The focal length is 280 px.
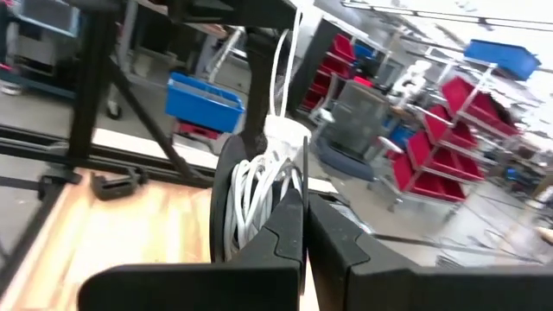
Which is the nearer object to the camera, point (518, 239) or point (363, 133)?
point (363, 133)

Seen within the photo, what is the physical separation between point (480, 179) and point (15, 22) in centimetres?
461.1

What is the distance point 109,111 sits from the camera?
7.355ft

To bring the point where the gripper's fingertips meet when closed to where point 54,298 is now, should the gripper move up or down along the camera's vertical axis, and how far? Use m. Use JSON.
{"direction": "down", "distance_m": 0.158}

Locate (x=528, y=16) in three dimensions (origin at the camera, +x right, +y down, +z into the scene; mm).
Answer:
(3074, -1722, 3408)

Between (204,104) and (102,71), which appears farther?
(204,104)

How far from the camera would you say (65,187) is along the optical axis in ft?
1.648

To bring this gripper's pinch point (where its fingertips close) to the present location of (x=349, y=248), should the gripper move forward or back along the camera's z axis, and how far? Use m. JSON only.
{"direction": "back", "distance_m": 0.046}

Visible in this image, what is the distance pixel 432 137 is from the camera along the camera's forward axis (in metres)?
2.933

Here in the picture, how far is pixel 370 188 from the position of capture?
3.439 m

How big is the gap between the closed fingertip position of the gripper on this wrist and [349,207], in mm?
810

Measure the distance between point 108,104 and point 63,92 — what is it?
299 millimetres

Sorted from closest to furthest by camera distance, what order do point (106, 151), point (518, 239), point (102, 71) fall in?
1. point (102, 71)
2. point (106, 151)
3. point (518, 239)

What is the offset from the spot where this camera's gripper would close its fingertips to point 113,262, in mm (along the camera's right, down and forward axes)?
(-260, 141, 311)

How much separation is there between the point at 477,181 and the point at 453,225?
0.632 meters

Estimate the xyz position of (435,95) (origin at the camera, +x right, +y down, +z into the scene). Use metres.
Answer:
(1.818, -0.709, 3.193)

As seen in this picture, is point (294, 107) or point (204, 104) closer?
point (204, 104)

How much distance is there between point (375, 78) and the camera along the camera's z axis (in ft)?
15.214

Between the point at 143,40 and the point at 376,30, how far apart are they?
4.271m

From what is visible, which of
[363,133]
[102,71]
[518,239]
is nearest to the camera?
[102,71]

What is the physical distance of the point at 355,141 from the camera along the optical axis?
255.7 cm

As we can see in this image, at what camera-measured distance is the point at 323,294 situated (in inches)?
3.00

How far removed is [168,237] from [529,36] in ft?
15.573

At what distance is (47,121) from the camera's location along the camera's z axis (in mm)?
1855

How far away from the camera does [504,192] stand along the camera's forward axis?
4.911m

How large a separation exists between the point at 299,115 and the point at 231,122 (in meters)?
2.750

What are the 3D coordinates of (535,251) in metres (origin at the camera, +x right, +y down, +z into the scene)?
(3.486, 1.284, 3.754)
